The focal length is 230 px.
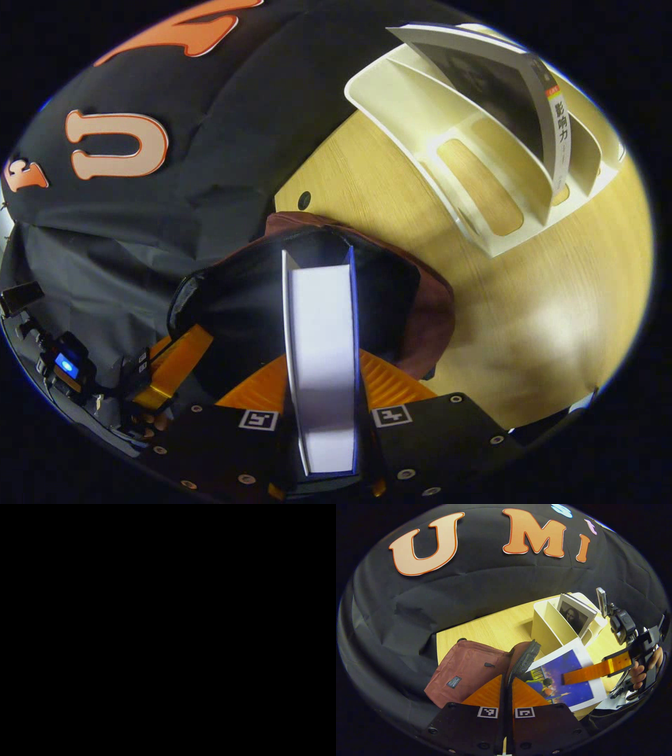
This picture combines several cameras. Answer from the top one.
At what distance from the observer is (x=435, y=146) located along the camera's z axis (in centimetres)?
29.8

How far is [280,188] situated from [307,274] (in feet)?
2.028

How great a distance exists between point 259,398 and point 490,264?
0.285 meters

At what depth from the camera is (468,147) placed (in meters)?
0.261

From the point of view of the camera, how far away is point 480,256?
25.0 cm

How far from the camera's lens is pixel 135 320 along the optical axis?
524mm

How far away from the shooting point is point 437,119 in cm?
25.4

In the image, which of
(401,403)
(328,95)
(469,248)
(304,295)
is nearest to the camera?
(401,403)

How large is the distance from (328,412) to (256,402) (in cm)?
3.7

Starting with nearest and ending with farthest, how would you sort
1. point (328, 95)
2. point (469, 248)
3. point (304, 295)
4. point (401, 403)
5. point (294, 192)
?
point (401, 403) → point (304, 295) → point (469, 248) → point (328, 95) → point (294, 192)

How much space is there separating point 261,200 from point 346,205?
1.130 feet

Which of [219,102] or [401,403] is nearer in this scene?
[401,403]

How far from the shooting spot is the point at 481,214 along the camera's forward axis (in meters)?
0.252

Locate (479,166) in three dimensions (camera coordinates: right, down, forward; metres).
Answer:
(0.203, -0.136, 0.252)

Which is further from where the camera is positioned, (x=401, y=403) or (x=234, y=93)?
(x=234, y=93)

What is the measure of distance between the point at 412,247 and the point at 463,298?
0.380 ft

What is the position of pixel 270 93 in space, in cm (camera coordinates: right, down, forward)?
(-11.4, -34.8, 32.1)

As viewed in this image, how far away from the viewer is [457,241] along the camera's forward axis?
0.912 ft

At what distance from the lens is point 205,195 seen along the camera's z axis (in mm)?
577

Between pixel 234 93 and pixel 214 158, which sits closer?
pixel 234 93

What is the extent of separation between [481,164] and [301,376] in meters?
0.340

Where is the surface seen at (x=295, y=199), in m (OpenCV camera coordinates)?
(-0.109, -0.164, 0.596)

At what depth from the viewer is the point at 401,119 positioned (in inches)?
9.92
